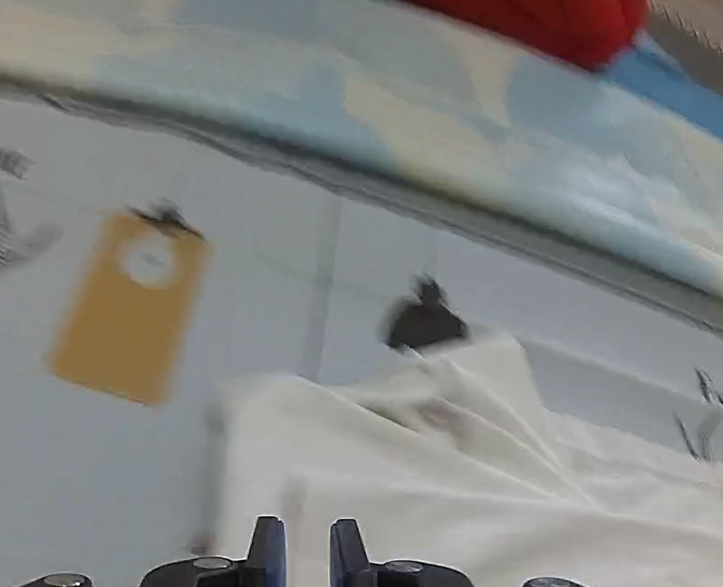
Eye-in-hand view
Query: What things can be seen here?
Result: White fabric, a tan rectangular item with a pale circle, a small dark object, a blue and cream patterned strip, something red, and two dark gripper fingers.
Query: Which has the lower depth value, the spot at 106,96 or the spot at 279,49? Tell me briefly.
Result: Looks like the spot at 106,96.
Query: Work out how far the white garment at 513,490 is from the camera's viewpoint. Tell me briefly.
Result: That's 34cm.
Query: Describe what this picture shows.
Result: A slightly blurry, tilted view from a gripper shows crumpled white fabric on a pale surface, with a tan tag-like item to the left and a patterned blue and cream strip across the top.
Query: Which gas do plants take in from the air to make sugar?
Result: Carbon dioxide.
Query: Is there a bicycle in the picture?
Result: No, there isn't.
